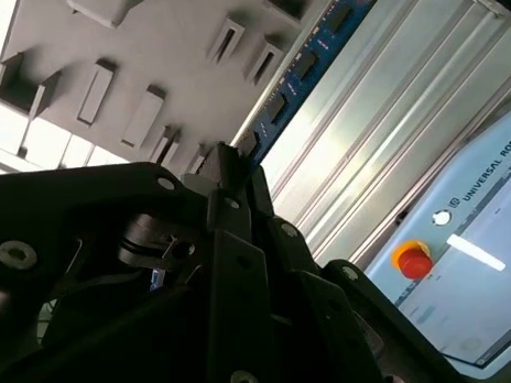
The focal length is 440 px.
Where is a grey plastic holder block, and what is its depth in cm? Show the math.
Position in the image: (144, 117)
Opposite edges: (130, 145), (158, 90)
Span in pixels = sqrt((158 - 130)**2 + (145 - 90)**2) = 62 px
Physical span ~ 5.7 cm
Depth = focal length * physical span / span in pixels = 440 * 5.7 / 62 = 40.5 cm
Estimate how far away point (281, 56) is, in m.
0.365
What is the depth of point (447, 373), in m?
0.096
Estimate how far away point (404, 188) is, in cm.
43.3
